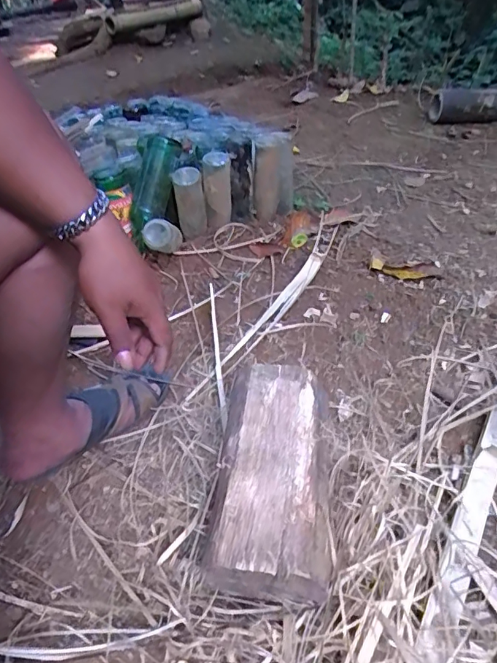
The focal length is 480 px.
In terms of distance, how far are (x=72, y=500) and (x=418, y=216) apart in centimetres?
97.8

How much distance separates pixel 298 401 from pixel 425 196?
0.88 metres

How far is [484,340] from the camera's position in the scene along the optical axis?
0.82 m

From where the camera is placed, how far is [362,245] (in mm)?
1090

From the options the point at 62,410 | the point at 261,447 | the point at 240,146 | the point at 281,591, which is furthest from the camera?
the point at 240,146

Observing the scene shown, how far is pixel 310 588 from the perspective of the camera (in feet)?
1.56

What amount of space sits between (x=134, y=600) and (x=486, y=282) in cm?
80.5

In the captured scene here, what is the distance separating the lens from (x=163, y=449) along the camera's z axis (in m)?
0.72

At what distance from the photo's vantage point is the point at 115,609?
562 millimetres

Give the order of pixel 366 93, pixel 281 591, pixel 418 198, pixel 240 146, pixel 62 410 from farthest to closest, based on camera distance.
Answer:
pixel 366 93, pixel 418 198, pixel 240 146, pixel 62 410, pixel 281 591

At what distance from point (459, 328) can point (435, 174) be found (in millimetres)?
706

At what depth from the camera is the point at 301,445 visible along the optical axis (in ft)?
1.81

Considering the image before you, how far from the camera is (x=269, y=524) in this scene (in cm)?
49.3

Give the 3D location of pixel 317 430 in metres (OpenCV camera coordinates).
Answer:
(0.083, 0.119, 0.578)

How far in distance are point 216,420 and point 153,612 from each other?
0.28m

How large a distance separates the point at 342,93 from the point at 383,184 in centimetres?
81.0

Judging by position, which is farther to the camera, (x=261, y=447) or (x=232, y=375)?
(x=232, y=375)

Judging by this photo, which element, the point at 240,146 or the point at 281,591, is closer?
the point at 281,591

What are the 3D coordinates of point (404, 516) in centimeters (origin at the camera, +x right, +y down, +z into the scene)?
(18.4, 21.9, 57.2)

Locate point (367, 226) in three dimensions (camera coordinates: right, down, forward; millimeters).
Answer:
(280, -247, 1135)

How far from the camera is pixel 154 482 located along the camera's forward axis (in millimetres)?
687

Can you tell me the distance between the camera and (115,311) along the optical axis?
1.469 ft

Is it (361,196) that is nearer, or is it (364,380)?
(364,380)
